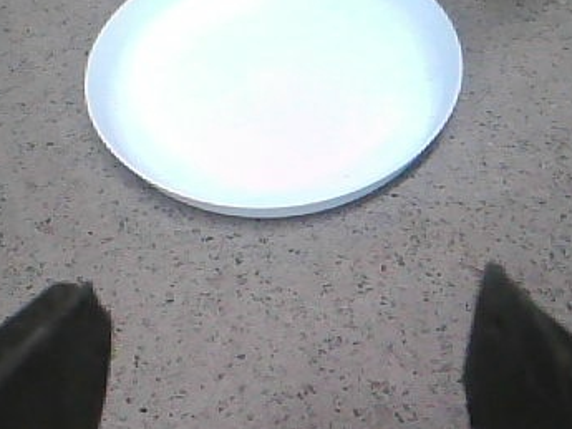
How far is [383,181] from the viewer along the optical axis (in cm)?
35.1

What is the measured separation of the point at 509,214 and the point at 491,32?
0.119 meters

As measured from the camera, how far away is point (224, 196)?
36.2 centimetres

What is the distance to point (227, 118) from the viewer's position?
393mm

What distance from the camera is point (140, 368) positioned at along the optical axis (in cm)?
32.3

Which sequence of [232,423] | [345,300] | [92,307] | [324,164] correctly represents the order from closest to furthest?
[92,307]
[232,423]
[345,300]
[324,164]

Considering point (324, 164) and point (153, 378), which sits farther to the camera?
point (324, 164)

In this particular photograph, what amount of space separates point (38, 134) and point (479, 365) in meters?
0.329

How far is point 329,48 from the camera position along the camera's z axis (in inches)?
16.47

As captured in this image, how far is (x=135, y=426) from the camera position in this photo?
1.016 ft

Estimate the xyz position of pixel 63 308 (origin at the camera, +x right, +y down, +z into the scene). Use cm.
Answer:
(-2.8, 1.2, 10.3)

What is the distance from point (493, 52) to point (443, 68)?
4.1 centimetres

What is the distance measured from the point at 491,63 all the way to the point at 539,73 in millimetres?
24

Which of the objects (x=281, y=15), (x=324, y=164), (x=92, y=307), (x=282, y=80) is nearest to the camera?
(x=92, y=307)

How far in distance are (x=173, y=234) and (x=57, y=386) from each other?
26.1 centimetres

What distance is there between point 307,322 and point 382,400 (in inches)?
1.70

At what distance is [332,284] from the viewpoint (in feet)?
1.113

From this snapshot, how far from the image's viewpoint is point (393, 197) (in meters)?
0.363

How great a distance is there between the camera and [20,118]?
1.341ft

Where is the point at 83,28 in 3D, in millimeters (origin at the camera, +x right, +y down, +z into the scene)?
(-112, -103, 447)

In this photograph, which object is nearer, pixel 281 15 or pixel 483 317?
pixel 483 317

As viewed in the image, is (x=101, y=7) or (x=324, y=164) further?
(x=101, y=7)

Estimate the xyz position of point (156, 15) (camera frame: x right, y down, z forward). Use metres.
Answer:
(-0.070, -0.107, 0.433)
